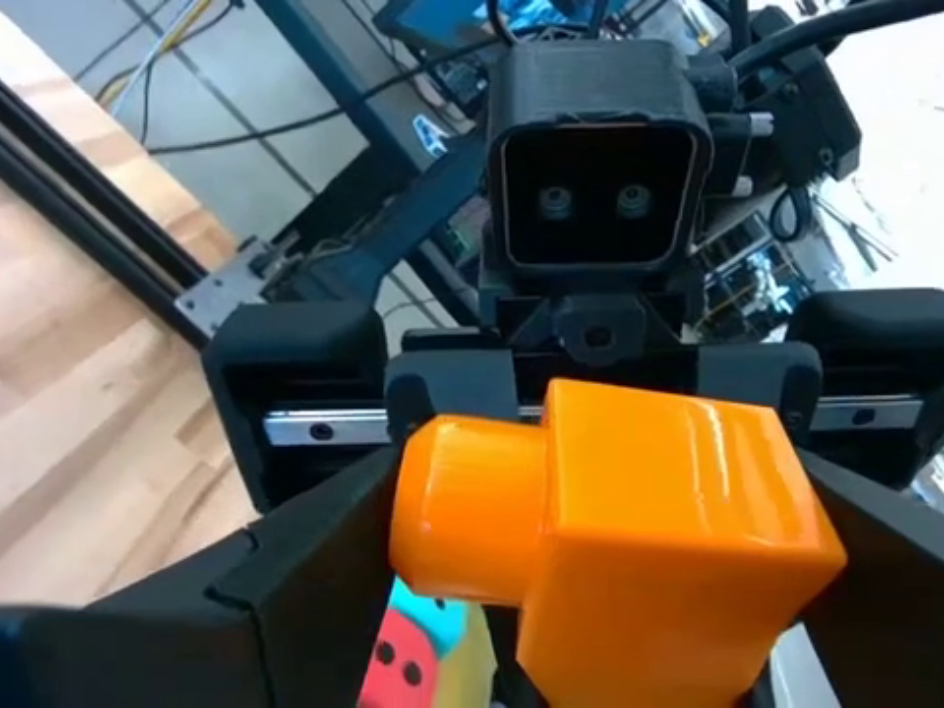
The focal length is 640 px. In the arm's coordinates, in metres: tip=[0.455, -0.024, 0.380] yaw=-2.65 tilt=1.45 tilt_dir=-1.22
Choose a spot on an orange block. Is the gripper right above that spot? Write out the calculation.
Orange block: at (624, 518)
Going straight down, the gripper lands: below the image
Offset right in the image ~ -0.010 m
Offset up in the image ~ -0.025 m, ignoring height (the point only appears above the landing spot because of the viewpoint)
Image right, in the arm's axes = (cos(yaw), sin(yaw)) = (cos(-2.65), sin(-2.65)) = (-0.882, -0.472)
Image up, in the arm's axes = (-sin(yaw), cos(yaw)) = (0.472, -0.882)
Move = offset right * image right + offset up * image up = -0.010 * (-0.882, -0.472) + (-0.025) * (0.472, -0.882) = (-0.003, 0.027) m
New position = tip + move = (0.455, -0.024) + (-0.003, 0.027) = (0.452, 0.003) m
Distance to move = sqrt((-0.003)**2 + 0.027**2) = 0.027 m
Lined up (within 0.02 m)? 0.027 >= 0.02, so no
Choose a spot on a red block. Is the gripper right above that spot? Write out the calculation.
Red block: at (396, 675)
Going straight down, the gripper lands: below the image
Offset right in the image ~ 0.201 m
Offset up in the image ~ 0.192 m
Image right, in the arm's axes = (cos(yaw), sin(yaw)) = (cos(-2.65), sin(-2.65)) = (-0.882, -0.472)
Image up, in the arm's axes = (-sin(yaw), cos(yaw)) = (0.472, -0.882)
Move = offset right * image right + offset up * image up = 0.201 * (-0.882, -0.472) + 0.192 * (0.472, -0.882) = (-0.087, -0.264) m
New position = tip + move = (0.455, -0.024) + (-0.087, -0.264) = (0.368, -0.288) m
Distance to move = sqrt((-0.087)**2 + (-0.264)**2) = 0.278 m
Lined up (within 0.02 m)? 0.278 >= 0.02, so no
